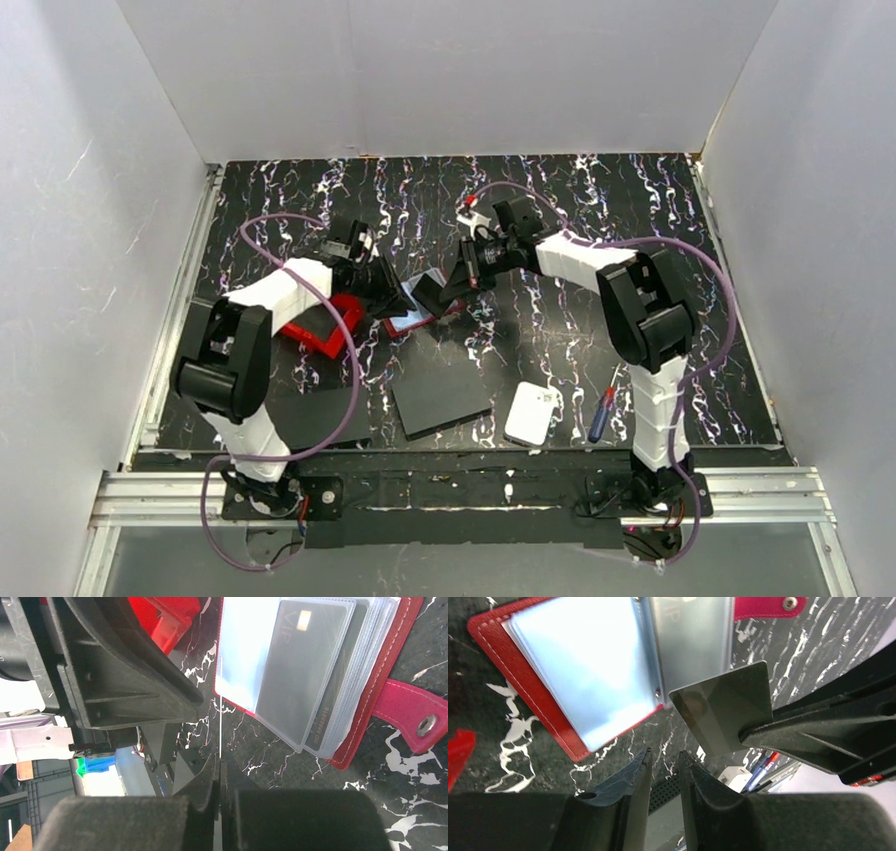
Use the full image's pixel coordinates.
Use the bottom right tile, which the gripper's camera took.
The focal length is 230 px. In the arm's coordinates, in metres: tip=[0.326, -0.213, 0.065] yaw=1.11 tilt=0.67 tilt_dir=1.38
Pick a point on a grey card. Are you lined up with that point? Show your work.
Grey card: pixel (722, 708)
Where the gripper would land if lowered vertically: (632, 721)
Error right in the picture ~ 0.037 m
Error up in the picture ~ 0.026 m
Picture right, in the arm's axes = (cos(yaw), sin(yaw)) = (cos(1.11), sin(1.11)) = (0.445, 0.896)
Picture up, in the arm's axes = (-sin(yaw), cos(yaw)) = (-0.896, 0.445)
Move = error right * picture right + error up * picture up = 0.037 * (0.445, 0.896) + 0.026 * (-0.896, 0.445) = (-0.007, 0.045) m
New position = tip + move = (0.326, -0.213) + (-0.007, 0.045) = (0.319, -0.168) m
Distance to move = sqrt((-0.007)**2 + 0.045**2) = 0.046 m
Lined up (within 0.02 m)? 0.046 >= 0.02, so no
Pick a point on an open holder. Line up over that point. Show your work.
Open holder: pixel (516, 686)
Where the gripper would land if lowered vertically: (632, 721)
Error right in the picture ~ -0.060 m
Error up in the picture ~ 0.051 m
Picture right, in the arm's axes = (cos(yaw), sin(yaw)) = (cos(1.11), sin(1.11)) = (0.445, 0.896)
Picture up, in the arm's axes = (-sin(yaw), cos(yaw)) = (-0.896, 0.445)
Move = error right * picture right + error up * picture up = -0.060 * (0.445, 0.896) + 0.051 * (-0.896, 0.445) = (-0.072, -0.031) m
New position = tip + move = (0.326, -0.213) + (-0.072, -0.031) = (0.254, -0.244) m
Distance to move = sqrt((-0.072)**2 + (-0.031)**2) = 0.078 m
Already lined up (within 0.02 m)? 0.078 >= 0.02, so no
